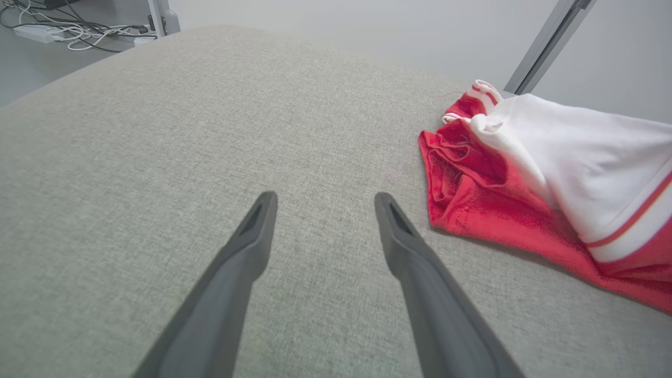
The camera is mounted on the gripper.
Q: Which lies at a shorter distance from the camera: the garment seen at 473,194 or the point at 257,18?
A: The garment seen at 473,194 is closer.
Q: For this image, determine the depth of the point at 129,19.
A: Approximately 116.8 centimetres.
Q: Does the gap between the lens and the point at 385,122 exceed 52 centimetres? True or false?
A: false
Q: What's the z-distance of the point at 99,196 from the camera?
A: The point at 99,196 sits about 15.3 centimetres away.
